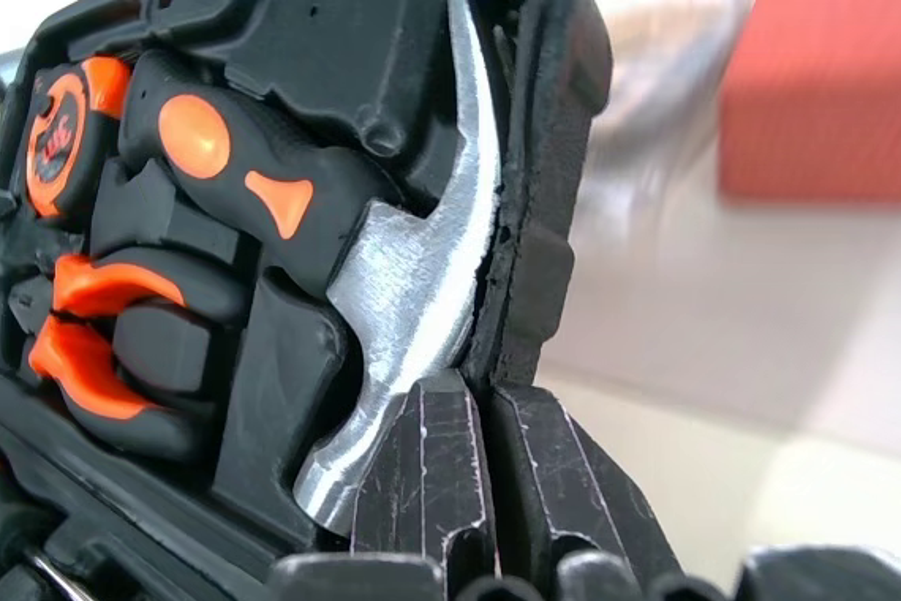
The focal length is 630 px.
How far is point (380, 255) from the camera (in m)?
0.12
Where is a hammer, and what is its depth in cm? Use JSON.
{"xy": [394, 269], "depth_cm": 11.2}
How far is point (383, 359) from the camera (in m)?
0.11
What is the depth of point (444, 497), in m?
0.07
